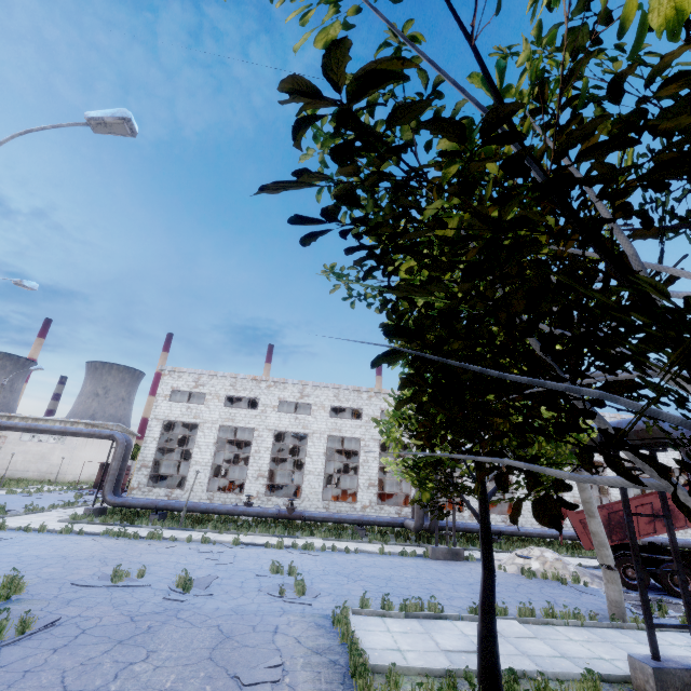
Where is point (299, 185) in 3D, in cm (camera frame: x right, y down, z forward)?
(-19, -67, 144)

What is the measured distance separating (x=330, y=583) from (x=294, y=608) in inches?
117

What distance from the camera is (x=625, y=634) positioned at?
32.6ft

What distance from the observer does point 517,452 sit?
20.9 feet

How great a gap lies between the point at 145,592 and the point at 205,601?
1.94m

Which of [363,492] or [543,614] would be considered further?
[363,492]

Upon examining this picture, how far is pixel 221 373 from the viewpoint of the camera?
2997cm

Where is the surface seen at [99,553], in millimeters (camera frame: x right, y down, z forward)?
(-9842, 8328, 13844)

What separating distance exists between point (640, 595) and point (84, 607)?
513 inches

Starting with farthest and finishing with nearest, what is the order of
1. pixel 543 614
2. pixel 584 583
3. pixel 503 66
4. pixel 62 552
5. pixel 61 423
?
pixel 61 423 → pixel 584 583 → pixel 62 552 → pixel 543 614 → pixel 503 66

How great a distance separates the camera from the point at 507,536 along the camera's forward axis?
25.5 meters

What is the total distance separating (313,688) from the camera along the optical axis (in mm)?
6180

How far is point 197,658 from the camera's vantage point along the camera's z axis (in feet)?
22.5

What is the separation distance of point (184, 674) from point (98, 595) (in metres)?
5.19

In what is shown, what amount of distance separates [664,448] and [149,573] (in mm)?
15866

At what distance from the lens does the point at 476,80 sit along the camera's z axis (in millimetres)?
2316

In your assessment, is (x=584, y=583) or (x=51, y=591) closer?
(x=51, y=591)

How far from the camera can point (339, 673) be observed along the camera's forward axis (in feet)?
22.1

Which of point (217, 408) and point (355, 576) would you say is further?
point (217, 408)

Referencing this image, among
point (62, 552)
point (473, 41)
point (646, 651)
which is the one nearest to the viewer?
point (473, 41)

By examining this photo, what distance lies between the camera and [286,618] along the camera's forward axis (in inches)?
358

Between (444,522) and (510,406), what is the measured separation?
84.1ft

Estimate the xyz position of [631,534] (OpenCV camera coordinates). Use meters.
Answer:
(6.42, 4.26, 7.77)
